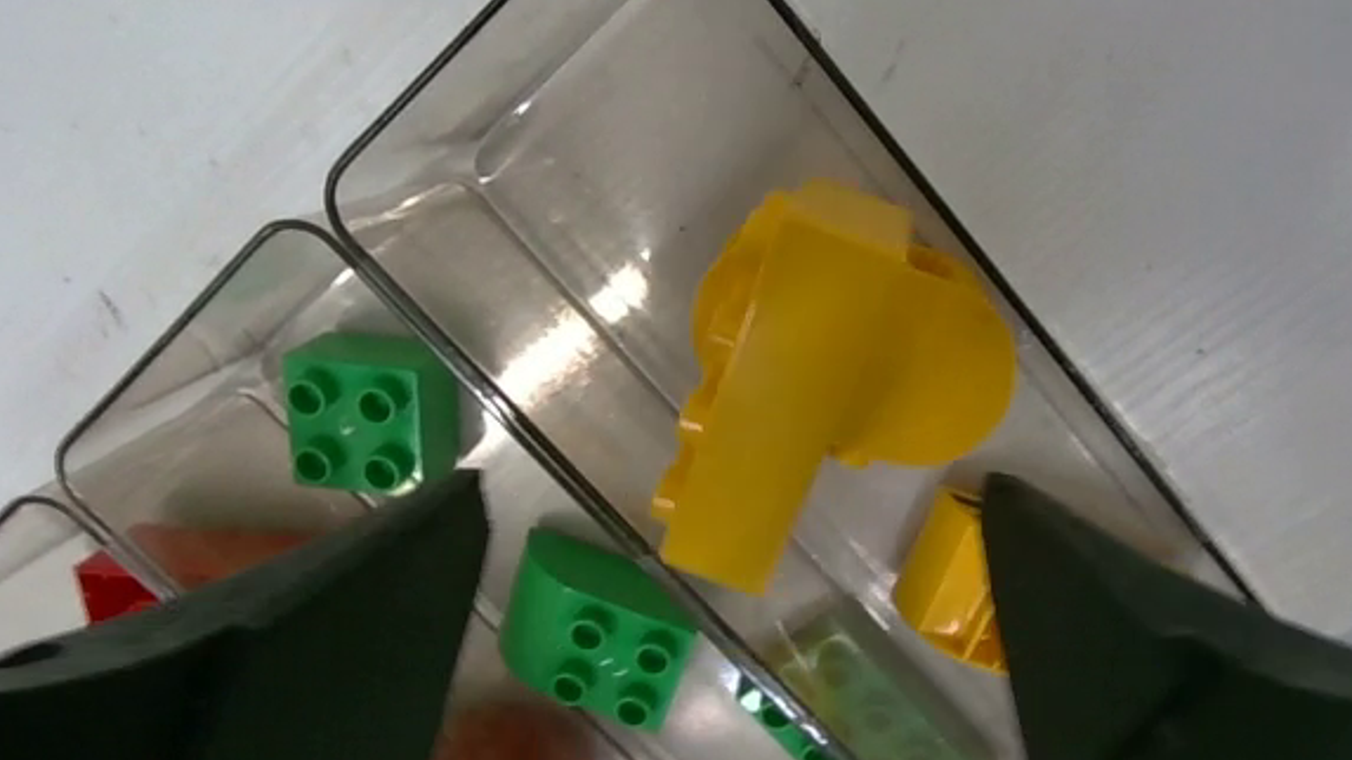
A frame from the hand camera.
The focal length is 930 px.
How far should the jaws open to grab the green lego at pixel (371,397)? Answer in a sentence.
I'd put it at 3.5 cm.
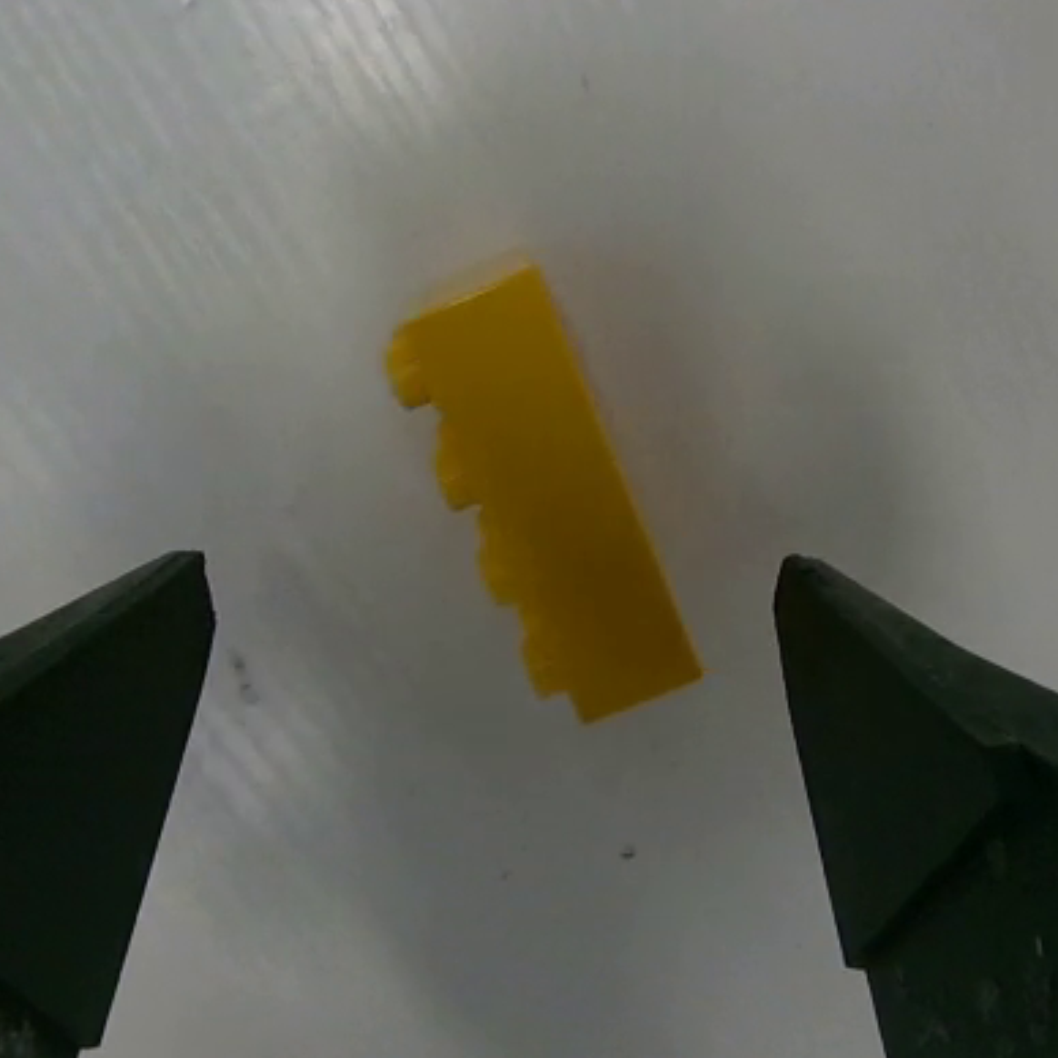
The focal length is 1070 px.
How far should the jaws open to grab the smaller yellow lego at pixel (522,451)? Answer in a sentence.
I'd put it at 2.2 cm.
